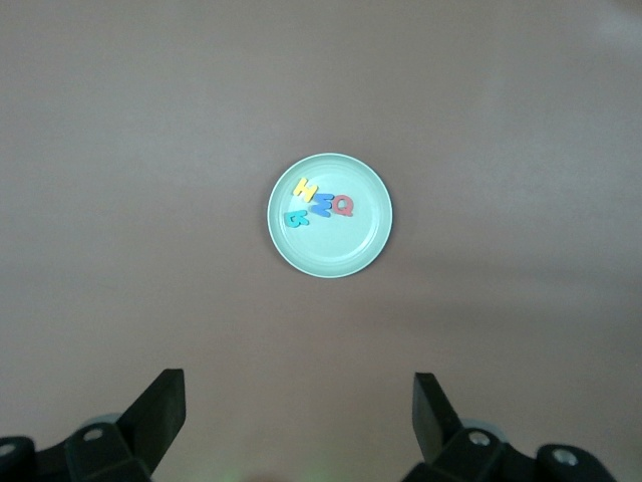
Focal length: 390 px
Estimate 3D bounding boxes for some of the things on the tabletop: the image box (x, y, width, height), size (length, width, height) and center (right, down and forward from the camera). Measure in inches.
- turquoise plate: [267, 154, 125, 124]; [7.7, 7.7, 0.8]; [0.5, -1.7, 25.2] in

